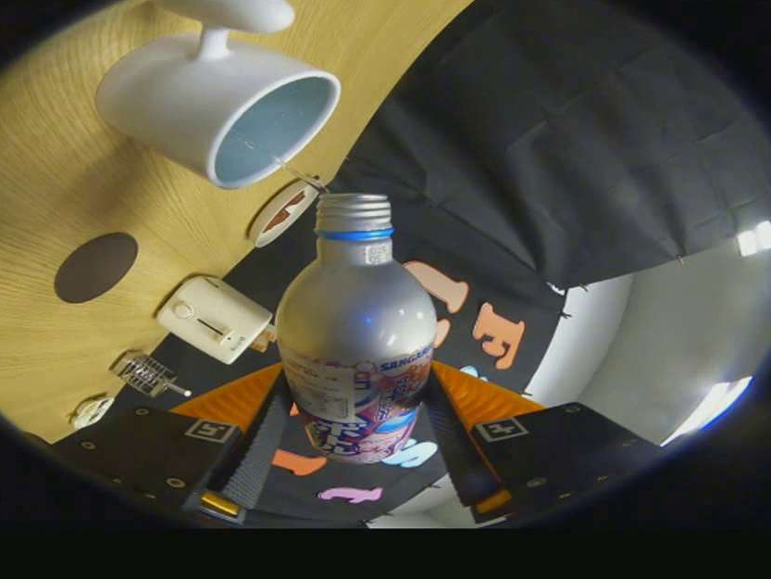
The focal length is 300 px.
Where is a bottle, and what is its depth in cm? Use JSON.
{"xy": [355, 313], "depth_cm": 9.1}
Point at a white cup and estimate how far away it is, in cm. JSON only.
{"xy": [224, 103], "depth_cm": 7.4}
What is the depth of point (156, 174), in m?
0.203
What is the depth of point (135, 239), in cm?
24.2
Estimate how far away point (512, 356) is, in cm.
100.6
